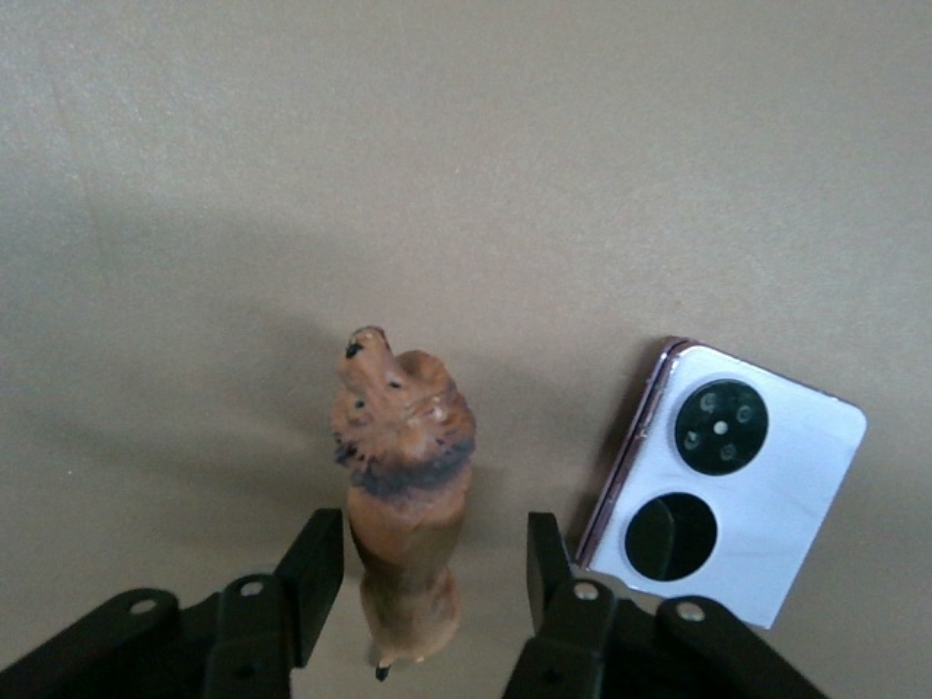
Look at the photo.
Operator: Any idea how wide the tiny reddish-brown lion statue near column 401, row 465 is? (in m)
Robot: 0.03 m
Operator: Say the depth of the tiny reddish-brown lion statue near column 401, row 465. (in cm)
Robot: 12 cm
